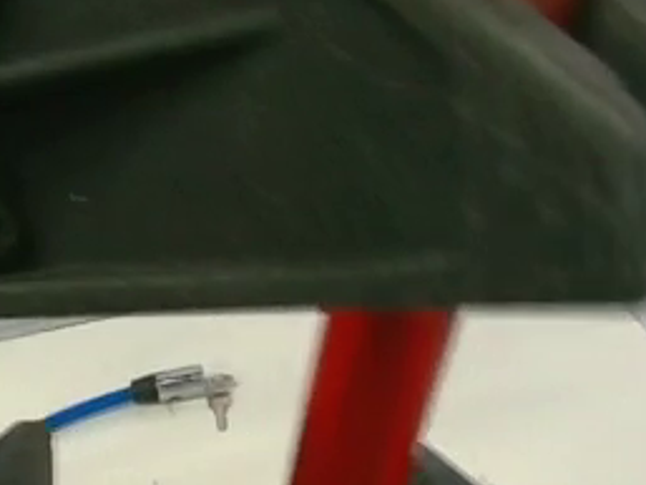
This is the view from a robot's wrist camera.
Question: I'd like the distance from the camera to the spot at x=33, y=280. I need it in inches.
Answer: The depth is 3.9 inches.

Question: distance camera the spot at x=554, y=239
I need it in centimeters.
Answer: About 6.5 centimeters from the camera.

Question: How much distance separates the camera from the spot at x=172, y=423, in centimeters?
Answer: Estimated at 78.3 centimeters.

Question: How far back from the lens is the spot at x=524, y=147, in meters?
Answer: It's about 0.066 meters away.

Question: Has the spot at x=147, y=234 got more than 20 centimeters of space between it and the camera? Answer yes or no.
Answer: no

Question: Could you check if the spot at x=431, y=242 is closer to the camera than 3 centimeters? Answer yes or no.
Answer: no

